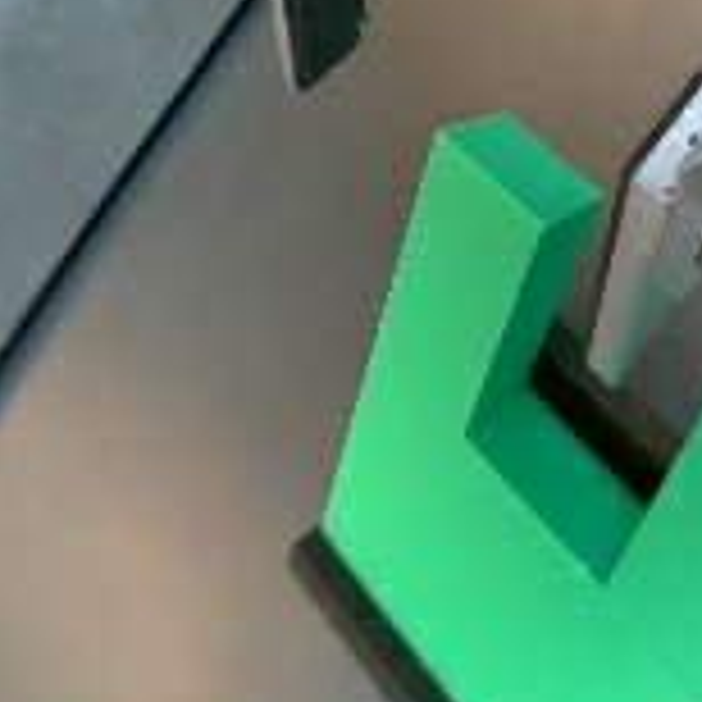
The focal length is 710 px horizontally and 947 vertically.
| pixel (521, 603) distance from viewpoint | 16.5 centimeters |
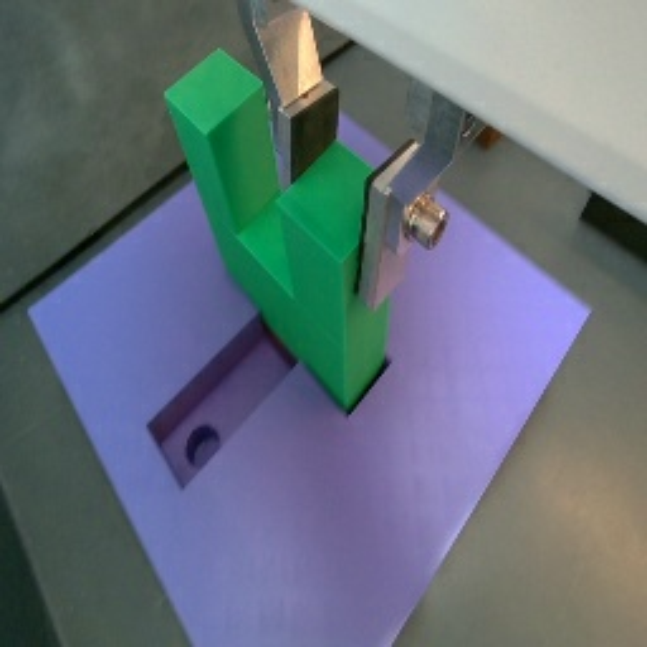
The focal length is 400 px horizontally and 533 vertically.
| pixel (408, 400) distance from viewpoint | 20.0 centimeters |
